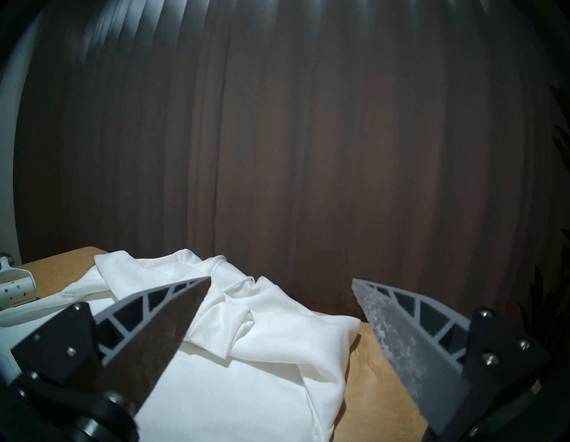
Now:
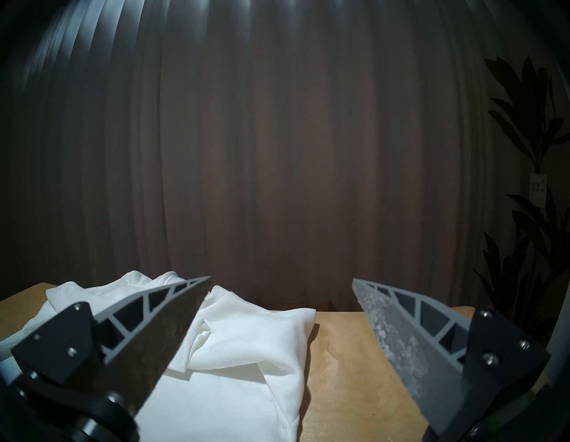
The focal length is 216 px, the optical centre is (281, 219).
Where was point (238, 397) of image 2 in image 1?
[274, 394]
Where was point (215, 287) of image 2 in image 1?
[260, 278]
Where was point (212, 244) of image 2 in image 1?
[257, 233]
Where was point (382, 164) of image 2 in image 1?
[445, 175]
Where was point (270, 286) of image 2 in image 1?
[307, 284]
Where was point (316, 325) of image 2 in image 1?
[358, 336]
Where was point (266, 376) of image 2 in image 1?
[305, 379]
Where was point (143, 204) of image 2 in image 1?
[198, 186]
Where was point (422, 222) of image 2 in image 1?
[477, 244]
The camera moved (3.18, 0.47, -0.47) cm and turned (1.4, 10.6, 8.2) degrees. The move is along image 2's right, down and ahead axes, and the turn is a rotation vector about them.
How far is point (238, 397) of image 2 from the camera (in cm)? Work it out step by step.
In image 1: (274, 394)
Lens distortion: too large to triangulate
Depth ~ 23.8 cm
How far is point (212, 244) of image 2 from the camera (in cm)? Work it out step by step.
In image 1: (257, 233)
Lens distortion: small
Corrected for the turn = (257, 233) rotated by (-1.4, -10.6, -8.2) degrees = (218, 245)
Disparity in x = 218 - 212 = 6 px, too small to triangulate
Depth ~ 104.3 cm
